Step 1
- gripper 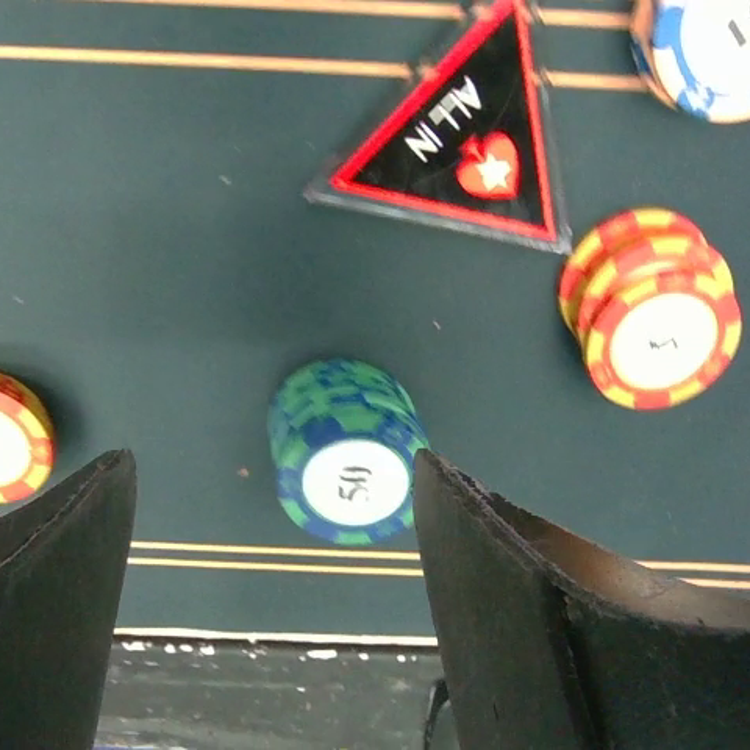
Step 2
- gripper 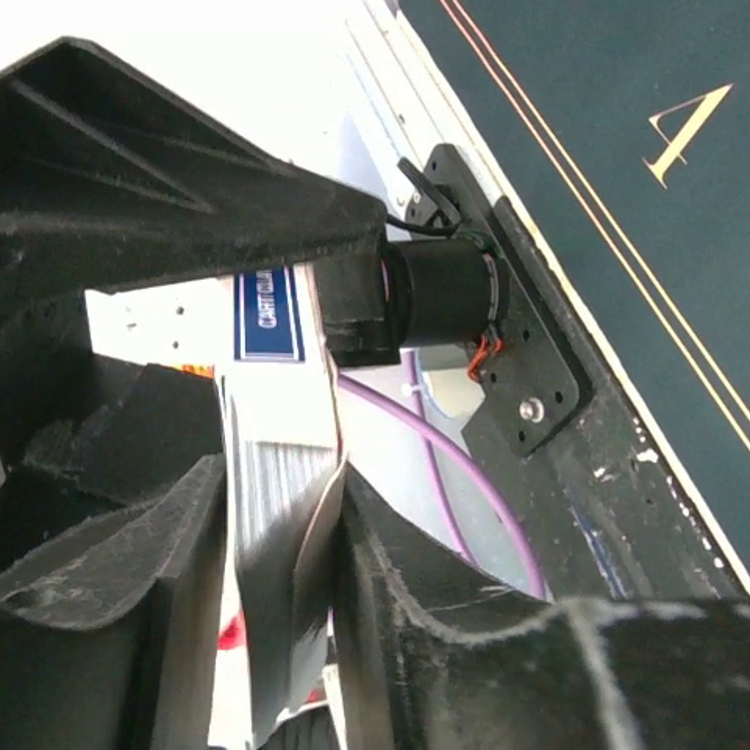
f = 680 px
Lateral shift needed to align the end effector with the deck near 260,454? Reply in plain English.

Estimate: 0.1 cm to the left.

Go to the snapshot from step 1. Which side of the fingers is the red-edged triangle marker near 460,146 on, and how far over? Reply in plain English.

For the red-edged triangle marker near 460,146: 4.6 cm to the right.

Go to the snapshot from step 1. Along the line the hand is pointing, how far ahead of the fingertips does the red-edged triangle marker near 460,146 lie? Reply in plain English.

Roughly 7.0 cm ahead of the tips.

